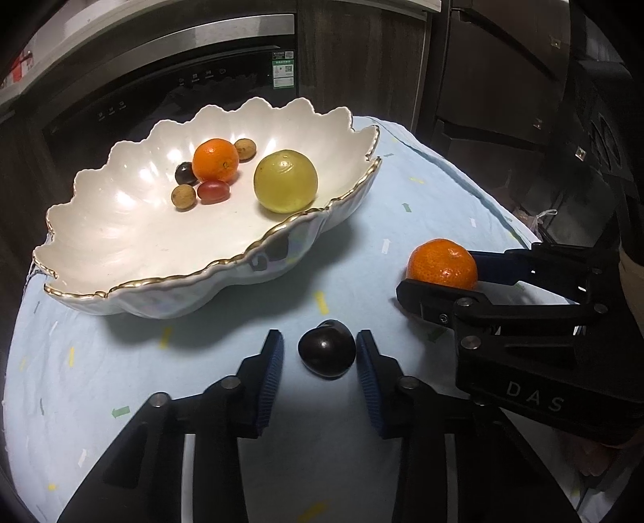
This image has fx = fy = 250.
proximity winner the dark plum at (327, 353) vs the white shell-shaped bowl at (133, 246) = the dark plum
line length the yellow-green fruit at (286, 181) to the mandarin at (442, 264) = 109 mm
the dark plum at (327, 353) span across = 26 mm
